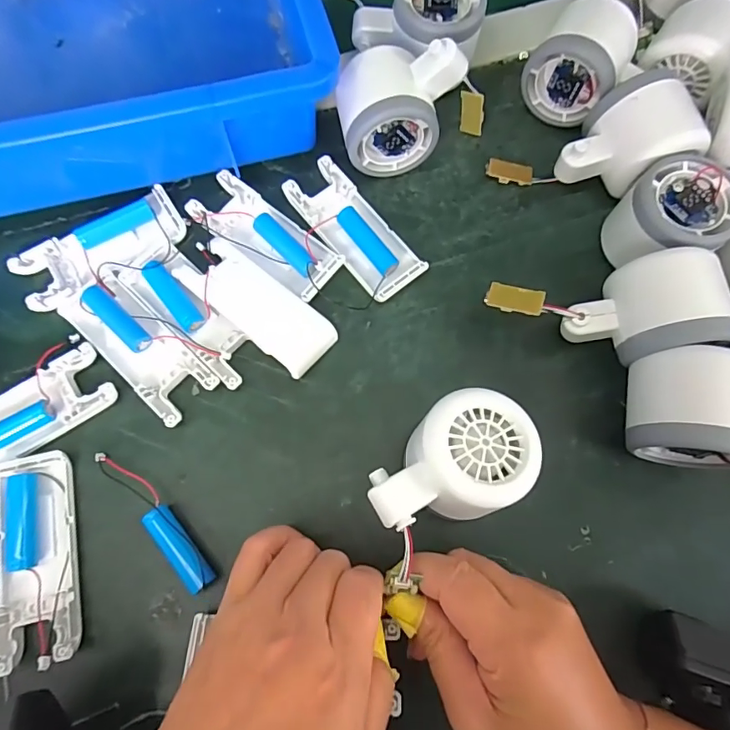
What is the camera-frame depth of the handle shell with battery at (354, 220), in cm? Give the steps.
Opposite edges: (288, 180), (393, 295)
Real span across the view ≈ 10.2 cm
Apparent span = √((393 - 288)² + (295 - 180)²) = 156 px
Focal length ≈ 470 px
Distance = focal length × real span / apparent span = 470 × 10.2 / 156 = 30.7 cm
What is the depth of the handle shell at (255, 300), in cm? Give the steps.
Opposite edges: (184, 267), (307, 372)
Real span across the view ≈ 10.0 cm
Apparent span = √((307 - 184)² + (372 - 267)²) = 162 px
Distance = focal length × real span / apparent span = 470 × 10.0 / 162 = 29.0 cm
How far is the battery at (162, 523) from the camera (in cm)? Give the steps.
Opposite edges: (102, 452), (201, 591)
Real span across the view ≈ 9.4 cm
Apparent span = √((201 - 102)² + (591 - 452)²) = 171 px
Distance = focal length × real span / apparent span = 470 × 9.4 / 171 = 25.8 cm
